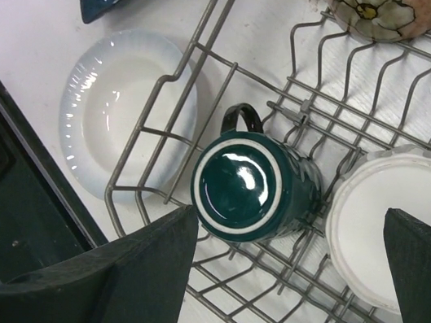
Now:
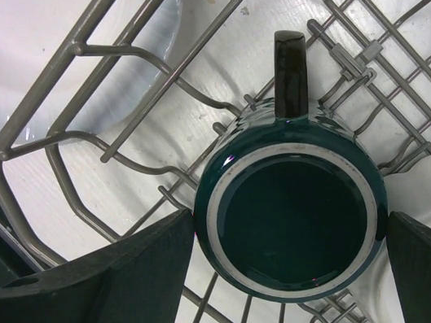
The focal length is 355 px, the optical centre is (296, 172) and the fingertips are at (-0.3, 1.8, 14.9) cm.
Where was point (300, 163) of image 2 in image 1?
[238, 148]
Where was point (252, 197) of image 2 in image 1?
[213, 169]
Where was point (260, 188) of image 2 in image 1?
[220, 165]
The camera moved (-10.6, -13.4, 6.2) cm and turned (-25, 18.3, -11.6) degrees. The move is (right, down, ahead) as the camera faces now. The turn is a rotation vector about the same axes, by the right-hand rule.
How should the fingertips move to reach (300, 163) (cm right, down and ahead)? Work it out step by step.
In image 1: (238, 148)
Lens distortion: small
Without the rotation = (238, 148) rotated by (25, -18.3, 11.6) degrees = (116, -68)
Disparity in y = -68 - 163 = -231 px
Pixels from centre = -68 - 172 = -240 px
Depth = (focal length * move down - pixels from centre * move ahead) / disparity = (355 * (-13.4) - (-240) * 6.2) / (-231) = (-4757 - (-1488)) / (-231) = -3269 / (-231) = 14.2 cm
Right of the camera = (x - centre x) * depth / focal length = (300 - 296) * 14.2 / 355 = 0.2 cm
Down from the camera = (y - centre y) * depth / focal length = (163 - 172) * 14.2 / 355 = -0.4 cm
Offset = (right, down, depth) - fingertips = (0.2, -0.4, 14.2) - (-0.3, 1.8, 14.9) = (0.5, -2.2, -0.7) cm
Between the fingers? no
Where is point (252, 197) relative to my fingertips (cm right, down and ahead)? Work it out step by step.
In image 1: (213, 169)
Lens distortion: small
Without the rotation = (213, 169) rotated by (25, -18.3, 11.6) degrees = (78, -48)
Disparity in y = -48 - 197 = -245 px
Pixels from centre = -48 - 172 = -220 px
Depth = (focal length * move down - pixels from centre * move ahead) / disparity = (355 * (-13.4) - (-220) * 6.2) / (-245) = (-4757 - (-1364)) / (-245) = -3393 / (-245) = 13.8 cm
Right of the camera = (x - centre x) * depth / focal length = (252 - 296) * 13.8 / 355 = -1.7 cm
Down from the camera = (y - centre y) * depth / focal length = (197 - 172) * 13.8 / 355 = 1.0 cm
Offset = (right, down, depth) - fingertips = (-1.7, 1.0, 13.8) - (-0.3, 1.8, 14.9) = (-1.4, -0.8, -1.1) cm
Between the fingers? maybe
